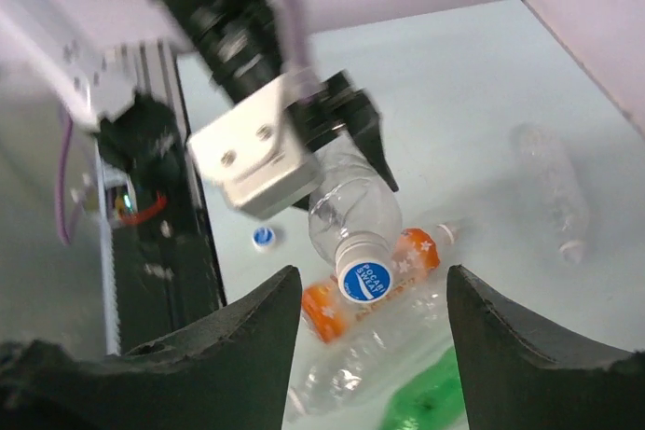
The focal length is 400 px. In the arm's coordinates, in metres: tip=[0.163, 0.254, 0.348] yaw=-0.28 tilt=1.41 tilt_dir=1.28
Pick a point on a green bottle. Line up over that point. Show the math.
Green bottle: pixel (427, 403)
Where the gripper would land: (350, 389)
Gap right in the picture ~ 0.078 m
Gap up in the picture ~ -0.014 m
Picture right, in the arm's axes = (cos(yaw), sin(yaw)) = (cos(-0.28), sin(-0.28)) = (0.961, -0.276)
Picture up, in the arm's axes = (-sin(yaw), cos(yaw)) = (0.276, 0.961)
Move = gap right * picture right + gap up * picture up = 0.078 * (0.961, -0.276) + (-0.014) * (0.276, 0.961) = (0.071, -0.035) m
New position = tip + move = (0.163, 0.254) + (0.071, -0.035) = (0.234, 0.219) m
Length of the move = sqrt(0.071**2 + (-0.035)**2) = 0.079 m
Lined up before the move (within 0.02 m)? 0.079 >= 0.02, so no
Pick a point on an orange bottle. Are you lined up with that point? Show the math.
Orange bottle: pixel (331, 312)
Where the gripper would land: (350, 389)
Gap right in the picture ~ -0.023 m
Gap up in the picture ~ 0.074 m
Picture right, in the arm's axes = (cos(yaw), sin(yaw)) = (cos(-0.28), sin(-0.28)) = (0.961, -0.276)
Picture up, in the arm's axes = (-sin(yaw), cos(yaw)) = (0.276, 0.961)
Move = gap right * picture right + gap up * picture up = -0.023 * (0.961, -0.276) + 0.074 * (0.276, 0.961) = (-0.002, 0.077) m
New position = tip + move = (0.163, 0.254) + (-0.002, 0.077) = (0.161, 0.331) m
Length of the move = sqrt((-0.002)**2 + 0.077**2) = 0.077 m
Lined up (within 0.02 m)? 0.077 >= 0.02, so no
